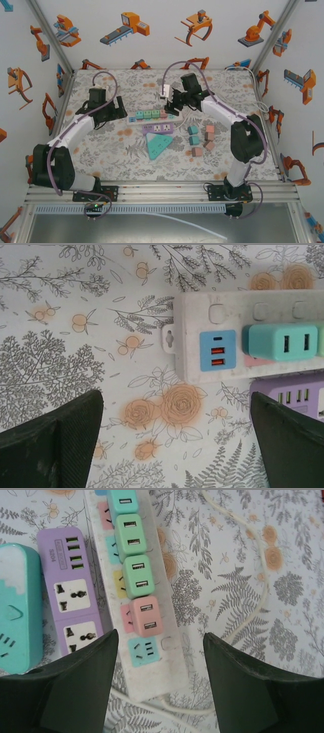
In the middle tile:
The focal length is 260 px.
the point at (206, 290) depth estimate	24.0 cm
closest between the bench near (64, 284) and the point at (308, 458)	the point at (308, 458)
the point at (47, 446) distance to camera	9.0 cm
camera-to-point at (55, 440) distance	9.5 cm
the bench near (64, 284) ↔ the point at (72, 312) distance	2.3 cm
